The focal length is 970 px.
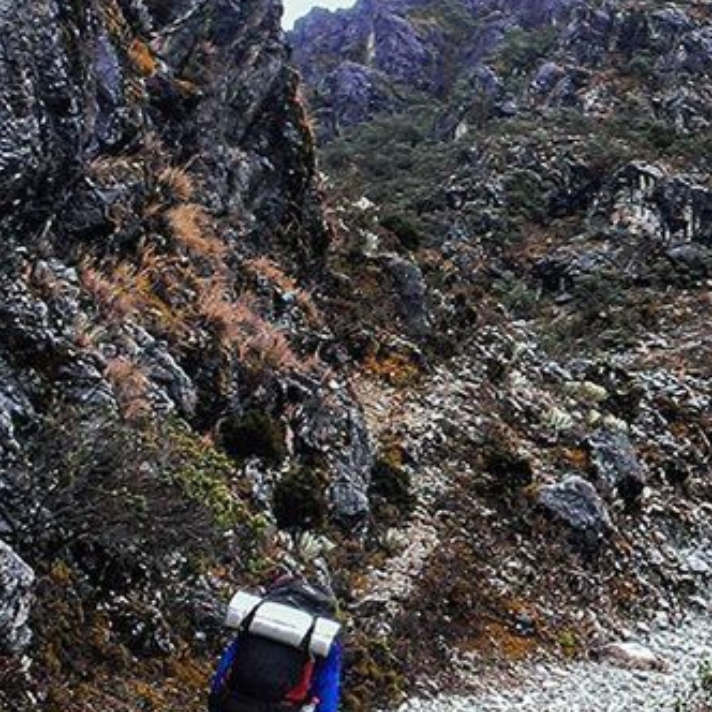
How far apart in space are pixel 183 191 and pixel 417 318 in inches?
288

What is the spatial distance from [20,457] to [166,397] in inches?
138

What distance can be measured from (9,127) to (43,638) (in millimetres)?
5541

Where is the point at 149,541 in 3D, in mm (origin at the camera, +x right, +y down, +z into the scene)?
(-1903, 1729, 9402)

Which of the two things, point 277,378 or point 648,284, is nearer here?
point 277,378

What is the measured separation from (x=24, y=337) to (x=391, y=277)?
13.7m

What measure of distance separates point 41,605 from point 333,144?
67.2 metres

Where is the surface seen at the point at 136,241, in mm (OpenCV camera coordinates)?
(-3138, -1672, 14501)

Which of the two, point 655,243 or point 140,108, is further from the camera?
point 655,243

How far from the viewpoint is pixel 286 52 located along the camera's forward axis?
21183 millimetres

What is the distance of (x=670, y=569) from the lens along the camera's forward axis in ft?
54.6

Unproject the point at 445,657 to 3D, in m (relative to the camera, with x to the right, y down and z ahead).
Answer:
(1.11, 3.70, 11.93)

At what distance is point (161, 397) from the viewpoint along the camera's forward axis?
12.1 meters

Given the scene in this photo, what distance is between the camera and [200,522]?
9.65 meters

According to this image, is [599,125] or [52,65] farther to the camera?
[599,125]

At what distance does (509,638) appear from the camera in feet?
42.7

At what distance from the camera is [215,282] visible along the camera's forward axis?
15.4 meters

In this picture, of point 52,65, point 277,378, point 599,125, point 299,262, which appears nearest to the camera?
point 52,65

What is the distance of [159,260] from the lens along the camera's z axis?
567 inches

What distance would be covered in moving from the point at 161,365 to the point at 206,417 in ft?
3.41

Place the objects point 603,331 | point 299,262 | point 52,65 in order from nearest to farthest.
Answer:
point 52,65 → point 299,262 → point 603,331

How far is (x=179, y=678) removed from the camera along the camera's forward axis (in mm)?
9270

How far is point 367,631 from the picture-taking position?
37.6 ft
